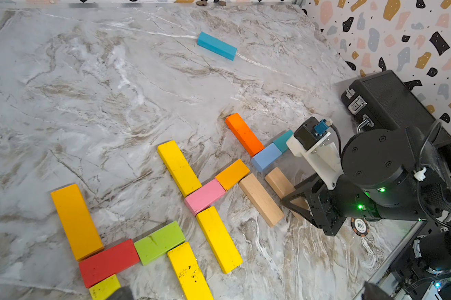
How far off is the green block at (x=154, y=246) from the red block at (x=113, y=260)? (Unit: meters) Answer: 0.048
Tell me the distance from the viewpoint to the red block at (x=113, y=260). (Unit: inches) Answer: 11.1
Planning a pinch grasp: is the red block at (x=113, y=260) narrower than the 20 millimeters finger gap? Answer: no
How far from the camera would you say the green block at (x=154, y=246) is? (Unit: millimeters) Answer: 304
